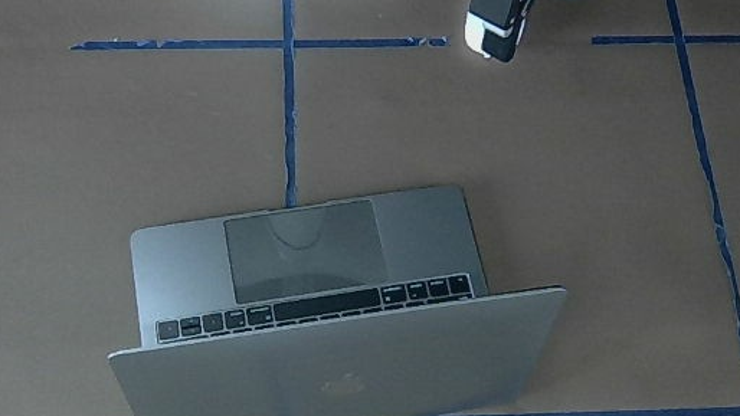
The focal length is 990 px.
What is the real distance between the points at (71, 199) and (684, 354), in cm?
57.3
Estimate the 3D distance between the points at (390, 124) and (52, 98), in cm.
32.9
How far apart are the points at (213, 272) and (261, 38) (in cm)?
27.3
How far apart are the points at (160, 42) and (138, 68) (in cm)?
4.1
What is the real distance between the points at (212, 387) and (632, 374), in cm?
38.6
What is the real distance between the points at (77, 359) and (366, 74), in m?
0.396
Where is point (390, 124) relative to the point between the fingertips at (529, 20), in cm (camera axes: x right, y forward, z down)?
-8.5, 29.0, 1.7
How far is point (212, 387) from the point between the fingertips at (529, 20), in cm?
33.1
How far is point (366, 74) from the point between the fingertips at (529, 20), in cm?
33.4
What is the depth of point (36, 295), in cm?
87.8
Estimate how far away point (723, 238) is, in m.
0.929
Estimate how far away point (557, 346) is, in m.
0.877
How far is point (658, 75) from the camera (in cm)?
100.8
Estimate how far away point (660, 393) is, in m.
0.859
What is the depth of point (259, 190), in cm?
92.5
